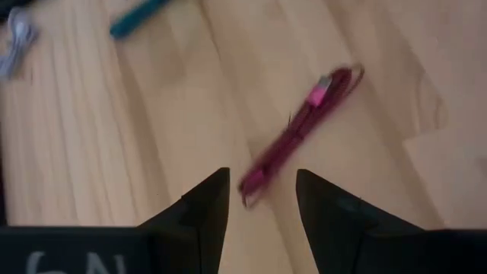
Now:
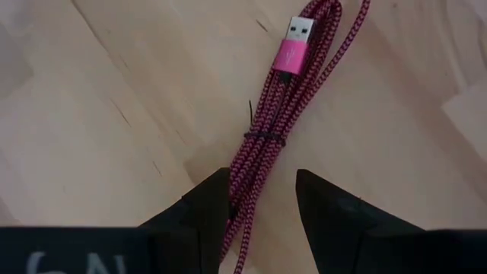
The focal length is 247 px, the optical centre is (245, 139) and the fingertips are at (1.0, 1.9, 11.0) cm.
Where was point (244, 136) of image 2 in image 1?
[281, 132]
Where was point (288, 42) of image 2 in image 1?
[317, 87]
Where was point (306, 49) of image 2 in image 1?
[325, 94]
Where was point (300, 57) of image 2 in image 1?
[321, 98]
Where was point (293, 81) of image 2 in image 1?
[315, 106]
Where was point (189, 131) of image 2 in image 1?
[254, 122]
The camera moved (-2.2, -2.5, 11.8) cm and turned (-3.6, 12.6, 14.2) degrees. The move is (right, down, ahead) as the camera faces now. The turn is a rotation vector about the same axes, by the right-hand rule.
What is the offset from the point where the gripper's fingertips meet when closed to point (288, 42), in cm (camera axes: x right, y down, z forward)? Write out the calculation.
Same point in image 1: (317, 87)
Lens distortion: small
Without the rotation = (317, 87) rotated by (3.6, -12.6, -14.2) degrees = (246, 63)
Parallax in x = 246 - 288 = -42 px
Pixels from centre = 246 - 245 = 1 px
Depth = (focal length × move right - pixels from centre × move ahead) / parallax = (247 × (-2.2) - 1 × 11.8) / (-42) = (-543.4 - 11.8) / (-42) = -555.2 / (-42) = 13.2 cm
Right of the camera = (x - centre x) × depth / focal length = (288 - 245) × 13.2 / 247 = 2.3 cm
Down from the camera = (y - centre y) × depth / focal length = (42 - 139) × 13.2 / 247 = -5.2 cm
Offset = (right, down, depth) - fingertips = (2.3, -5.2, 13.2) - (1.0, 1.9, 11.0) = (1.3, -7.1, 2.2) cm
Between the fingers? no
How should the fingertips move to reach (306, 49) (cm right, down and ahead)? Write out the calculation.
Same point in image 1: (325, 94)
Lens distortion: small
Without the rotation = (325, 94) rotated by (3.6, -12.6, -14.2) degrees = (255, 69)
Parallax in x = 255 - 306 = -51 px
Pixels from centre = 255 - 245 = 10 px
Depth = (focal length × move right - pixels from centre × move ahead) / parallax = (247 × (-2.2) - 10 × 11.8) / (-51) = (-543.4 - 118) / (-51) = -661.4 / (-51) = 13.0 cm
Right of the camera = (x - centre x) × depth / focal length = (306 - 245) × 13.0 / 247 = 3.2 cm
Down from the camera = (y - centre y) × depth / focal length = (49 - 139) × 13.0 / 247 = -4.7 cm
Offset = (right, down, depth) - fingertips = (3.2, -4.7, 13.0) - (1.0, 1.9, 11.0) = (2.2, -6.6, 2.0) cm
Between the fingers? no
